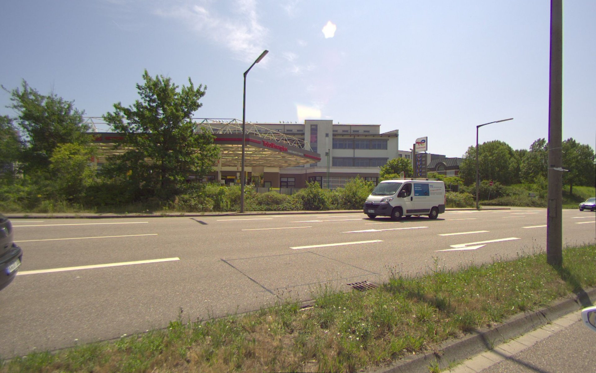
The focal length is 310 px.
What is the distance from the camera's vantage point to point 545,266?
5.41 meters

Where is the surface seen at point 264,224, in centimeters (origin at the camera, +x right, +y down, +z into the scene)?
(-139, 135, 1195)

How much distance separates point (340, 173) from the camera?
43.3 metres

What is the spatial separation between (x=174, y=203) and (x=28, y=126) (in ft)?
36.0

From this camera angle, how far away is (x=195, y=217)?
1428cm

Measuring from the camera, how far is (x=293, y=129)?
241 feet

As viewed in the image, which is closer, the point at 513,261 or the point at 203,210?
the point at 513,261

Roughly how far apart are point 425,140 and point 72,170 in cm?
2955

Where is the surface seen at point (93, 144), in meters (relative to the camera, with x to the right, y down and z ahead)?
(-15.73, -3.26, 23.25)

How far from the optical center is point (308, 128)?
6690 cm

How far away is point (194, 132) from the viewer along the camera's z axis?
2600 centimetres

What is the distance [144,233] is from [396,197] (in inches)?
478

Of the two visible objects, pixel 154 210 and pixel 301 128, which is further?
pixel 301 128

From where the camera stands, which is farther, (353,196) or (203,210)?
(353,196)

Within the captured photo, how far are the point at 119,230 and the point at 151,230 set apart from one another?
0.97 meters

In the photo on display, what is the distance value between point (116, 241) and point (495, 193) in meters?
56.5

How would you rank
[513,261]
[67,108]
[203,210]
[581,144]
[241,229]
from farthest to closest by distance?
[581,144]
[67,108]
[203,210]
[241,229]
[513,261]

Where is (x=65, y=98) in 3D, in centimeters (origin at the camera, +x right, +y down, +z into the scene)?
(-1704, -629, 2213)

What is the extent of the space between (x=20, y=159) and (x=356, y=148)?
57404 mm

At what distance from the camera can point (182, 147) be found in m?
24.0

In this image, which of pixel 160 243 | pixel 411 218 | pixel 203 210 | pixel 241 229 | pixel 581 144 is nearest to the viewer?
pixel 160 243

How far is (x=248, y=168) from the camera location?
44.2m

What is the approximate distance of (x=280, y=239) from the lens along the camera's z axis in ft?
28.3
